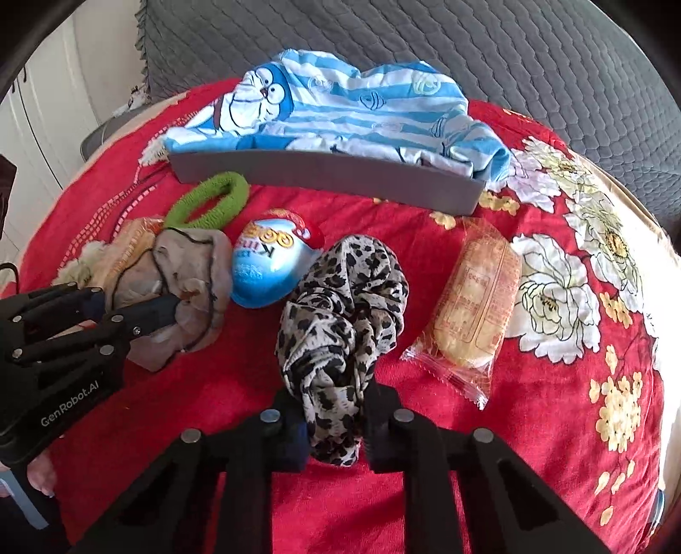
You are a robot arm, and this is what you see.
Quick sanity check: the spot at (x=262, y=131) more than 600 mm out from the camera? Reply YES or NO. NO
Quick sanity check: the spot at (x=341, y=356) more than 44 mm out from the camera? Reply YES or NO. YES
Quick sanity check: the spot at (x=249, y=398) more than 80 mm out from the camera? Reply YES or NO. YES
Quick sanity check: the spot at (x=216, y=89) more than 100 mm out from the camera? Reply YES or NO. YES
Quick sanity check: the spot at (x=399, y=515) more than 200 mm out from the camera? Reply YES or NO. NO
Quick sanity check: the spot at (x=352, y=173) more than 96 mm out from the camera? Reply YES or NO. YES
